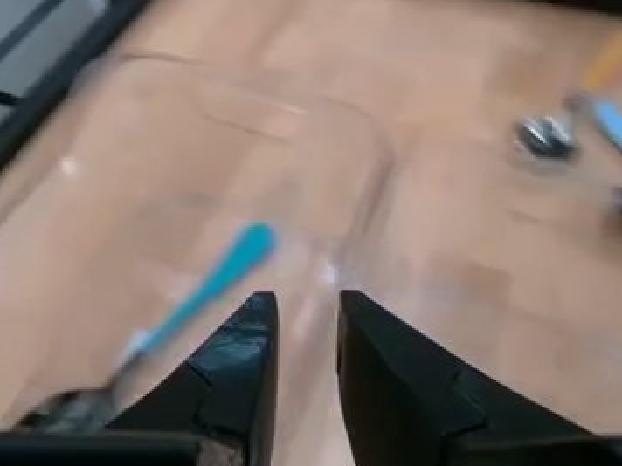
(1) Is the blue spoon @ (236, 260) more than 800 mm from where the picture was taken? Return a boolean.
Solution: false
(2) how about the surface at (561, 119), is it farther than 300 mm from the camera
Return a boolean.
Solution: true
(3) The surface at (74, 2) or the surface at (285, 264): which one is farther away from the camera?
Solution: surface at (74, 2)
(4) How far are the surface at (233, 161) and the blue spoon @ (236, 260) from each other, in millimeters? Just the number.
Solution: 84
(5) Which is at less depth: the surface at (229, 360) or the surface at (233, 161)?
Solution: surface at (229, 360)
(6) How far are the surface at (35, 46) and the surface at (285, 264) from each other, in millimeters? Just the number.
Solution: 1886
